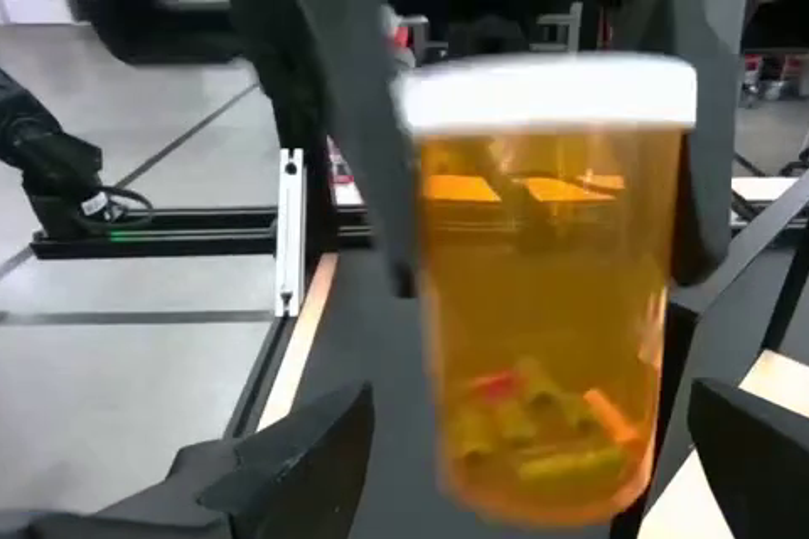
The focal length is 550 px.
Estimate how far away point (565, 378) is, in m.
0.087
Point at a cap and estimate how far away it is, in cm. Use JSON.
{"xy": [546, 96], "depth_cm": 7.0}
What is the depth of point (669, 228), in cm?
8.5
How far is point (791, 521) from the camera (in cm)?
7.7
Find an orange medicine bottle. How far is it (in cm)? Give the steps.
Pixel: (551, 320)
Opposite edges: (546, 56), (546, 524)
Size in pixels = 524 − 56 = 468 px
Physical size ≈ 7.5 cm
Distance = focal length × physical size ÷ size in pixels = 550 × 7.5 ÷ 468 = 8.8 cm
